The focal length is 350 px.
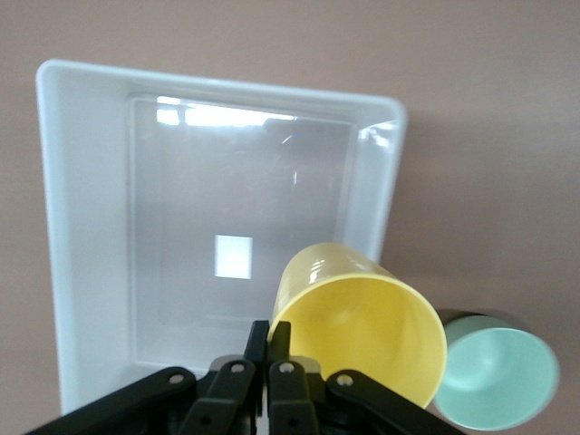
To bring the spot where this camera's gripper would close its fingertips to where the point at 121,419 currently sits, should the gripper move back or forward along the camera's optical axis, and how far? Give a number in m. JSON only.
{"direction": "back", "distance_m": 0.072}

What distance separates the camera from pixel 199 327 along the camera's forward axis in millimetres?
391

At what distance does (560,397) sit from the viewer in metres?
0.41

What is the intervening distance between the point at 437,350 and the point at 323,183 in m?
0.22

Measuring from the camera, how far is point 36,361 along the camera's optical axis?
40.9cm

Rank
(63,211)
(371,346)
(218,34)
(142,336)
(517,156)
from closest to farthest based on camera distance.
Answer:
(371,346), (63,211), (218,34), (517,156), (142,336)

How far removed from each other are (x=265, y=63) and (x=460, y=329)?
12.67 inches

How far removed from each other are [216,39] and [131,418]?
1.017ft

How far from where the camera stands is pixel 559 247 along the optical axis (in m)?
0.35

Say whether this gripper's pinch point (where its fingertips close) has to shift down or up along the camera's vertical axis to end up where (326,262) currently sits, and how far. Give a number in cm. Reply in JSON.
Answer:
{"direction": "up", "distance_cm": 4.2}

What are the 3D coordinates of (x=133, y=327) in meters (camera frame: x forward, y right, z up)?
(0.393, -0.179, -0.119)

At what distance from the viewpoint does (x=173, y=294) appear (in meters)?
0.38

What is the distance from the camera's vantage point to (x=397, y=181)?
1.124 ft

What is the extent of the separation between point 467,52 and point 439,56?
0.94 inches

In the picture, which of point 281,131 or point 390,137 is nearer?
point 390,137

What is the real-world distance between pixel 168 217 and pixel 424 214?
259 mm

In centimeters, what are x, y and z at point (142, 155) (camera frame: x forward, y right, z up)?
(34.3, -14.7, 6.5)

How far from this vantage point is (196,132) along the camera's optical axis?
33.5 cm

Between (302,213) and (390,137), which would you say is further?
(302,213)

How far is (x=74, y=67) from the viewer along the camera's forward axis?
23.5cm

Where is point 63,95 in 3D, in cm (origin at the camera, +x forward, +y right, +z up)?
(25.3, -16.6, 9.1)

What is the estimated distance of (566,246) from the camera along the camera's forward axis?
1.163ft

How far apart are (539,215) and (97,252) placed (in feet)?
1.42

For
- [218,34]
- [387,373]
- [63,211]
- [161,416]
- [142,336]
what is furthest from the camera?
[142,336]

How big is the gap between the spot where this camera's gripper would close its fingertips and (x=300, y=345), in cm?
5.3

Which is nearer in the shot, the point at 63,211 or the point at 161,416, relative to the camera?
the point at 161,416

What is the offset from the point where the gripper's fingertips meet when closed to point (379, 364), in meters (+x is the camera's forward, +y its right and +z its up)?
(0.027, 0.058, -0.016)
